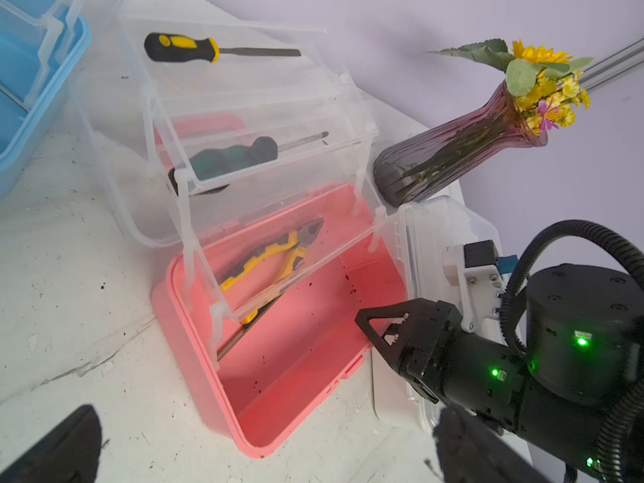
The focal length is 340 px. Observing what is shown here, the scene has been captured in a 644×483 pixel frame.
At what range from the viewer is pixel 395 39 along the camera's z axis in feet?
1.914

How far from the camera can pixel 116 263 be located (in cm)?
27.3

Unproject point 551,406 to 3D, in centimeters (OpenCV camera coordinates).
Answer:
(14.0, 9.6, 23.6)

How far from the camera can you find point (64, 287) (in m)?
0.243

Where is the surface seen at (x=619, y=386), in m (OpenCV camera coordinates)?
(0.158, 0.073, 0.210)

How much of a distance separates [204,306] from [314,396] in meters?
0.122

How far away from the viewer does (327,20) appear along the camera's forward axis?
1.730ft

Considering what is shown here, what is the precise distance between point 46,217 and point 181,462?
218 millimetres

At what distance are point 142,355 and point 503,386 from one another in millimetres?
278

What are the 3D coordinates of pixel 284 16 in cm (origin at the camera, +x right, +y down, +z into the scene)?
(-6.0, -32.2, 50.5)

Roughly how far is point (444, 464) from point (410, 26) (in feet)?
2.018

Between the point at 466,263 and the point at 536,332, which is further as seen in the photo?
the point at 466,263

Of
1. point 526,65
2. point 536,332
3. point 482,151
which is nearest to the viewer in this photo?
point 536,332

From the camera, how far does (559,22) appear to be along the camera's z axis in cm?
61.9

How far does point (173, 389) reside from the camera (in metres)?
0.280

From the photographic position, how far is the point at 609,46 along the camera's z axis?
68.9cm

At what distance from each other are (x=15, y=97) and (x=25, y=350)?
0.197 meters

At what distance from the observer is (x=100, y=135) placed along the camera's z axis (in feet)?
0.959

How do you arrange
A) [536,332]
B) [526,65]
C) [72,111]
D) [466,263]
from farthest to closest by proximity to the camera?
[526,65], [466,263], [72,111], [536,332]

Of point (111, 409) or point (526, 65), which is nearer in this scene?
point (111, 409)

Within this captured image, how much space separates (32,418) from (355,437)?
32.0cm

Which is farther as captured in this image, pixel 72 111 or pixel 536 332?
pixel 72 111

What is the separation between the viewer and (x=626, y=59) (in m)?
0.700
